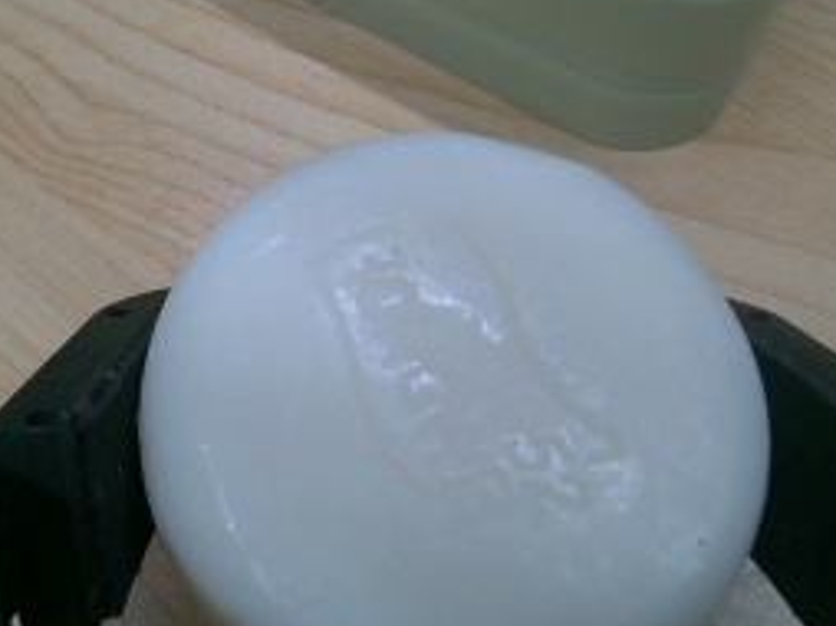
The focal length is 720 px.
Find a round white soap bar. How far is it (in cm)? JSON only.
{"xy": [452, 406], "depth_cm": 6.6}
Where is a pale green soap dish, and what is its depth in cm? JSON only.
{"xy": [597, 14], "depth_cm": 10.8}
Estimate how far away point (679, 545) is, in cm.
6.1
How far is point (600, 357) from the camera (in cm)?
6.9
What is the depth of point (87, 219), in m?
0.12
